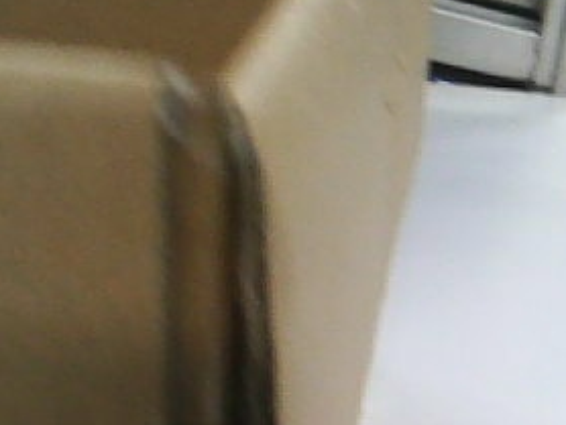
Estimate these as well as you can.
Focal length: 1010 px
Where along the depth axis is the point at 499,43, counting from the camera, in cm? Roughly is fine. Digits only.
72
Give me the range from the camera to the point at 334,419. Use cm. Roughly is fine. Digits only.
21
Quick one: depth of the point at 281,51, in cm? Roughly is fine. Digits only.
13
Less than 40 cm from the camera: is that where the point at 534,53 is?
No.
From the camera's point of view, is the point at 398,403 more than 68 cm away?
No.
